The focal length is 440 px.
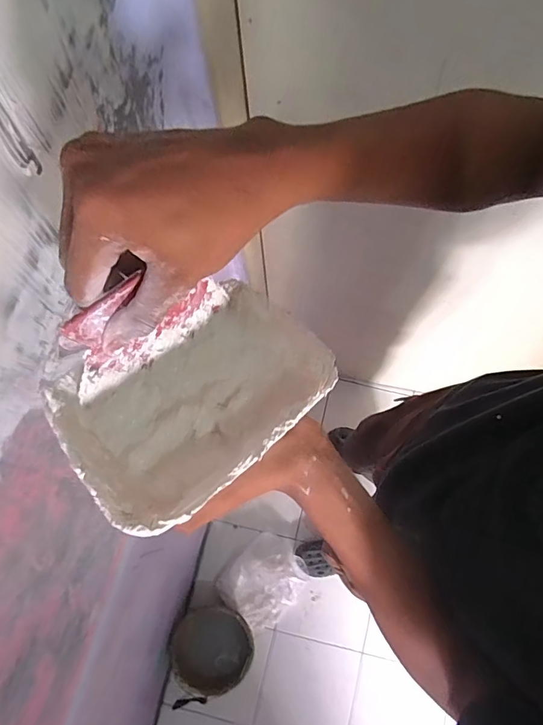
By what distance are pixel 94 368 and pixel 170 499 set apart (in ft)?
0.315

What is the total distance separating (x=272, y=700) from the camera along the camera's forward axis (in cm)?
127.8

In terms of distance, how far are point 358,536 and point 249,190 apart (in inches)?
9.93

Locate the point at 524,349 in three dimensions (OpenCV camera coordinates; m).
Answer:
(0.633, -0.021, 1.093)

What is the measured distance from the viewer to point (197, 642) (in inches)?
48.31

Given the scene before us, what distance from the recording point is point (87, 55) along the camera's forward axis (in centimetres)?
44.9

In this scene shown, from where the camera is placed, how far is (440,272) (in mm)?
938

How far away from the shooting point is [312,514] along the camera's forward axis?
323 millimetres

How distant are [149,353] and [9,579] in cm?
33.3

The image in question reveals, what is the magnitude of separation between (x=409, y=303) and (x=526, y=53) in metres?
0.574

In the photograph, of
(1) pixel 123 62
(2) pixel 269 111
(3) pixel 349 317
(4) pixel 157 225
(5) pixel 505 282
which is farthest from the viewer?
(3) pixel 349 317

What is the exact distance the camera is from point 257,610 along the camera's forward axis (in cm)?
134.7

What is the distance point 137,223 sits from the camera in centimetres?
21.7

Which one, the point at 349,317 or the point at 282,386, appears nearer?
the point at 282,386

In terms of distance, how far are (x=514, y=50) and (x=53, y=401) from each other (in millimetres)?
606

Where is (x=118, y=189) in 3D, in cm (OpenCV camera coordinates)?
(-6.6, -7.2, 21.2)

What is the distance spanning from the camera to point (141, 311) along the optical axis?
251mm

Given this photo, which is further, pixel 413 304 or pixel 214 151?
pixel 413 304

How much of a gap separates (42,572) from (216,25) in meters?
0.663

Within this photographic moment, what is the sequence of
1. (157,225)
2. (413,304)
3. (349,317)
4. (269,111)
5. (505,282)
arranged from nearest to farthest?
(157,225)
(269,111)
(505,282)
(413,304)
(349,317)

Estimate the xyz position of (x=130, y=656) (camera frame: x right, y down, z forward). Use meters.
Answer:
(-0.382, 0.809, 1.123)

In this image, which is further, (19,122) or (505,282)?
(505,282)

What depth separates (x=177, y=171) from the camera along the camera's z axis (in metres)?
0.225
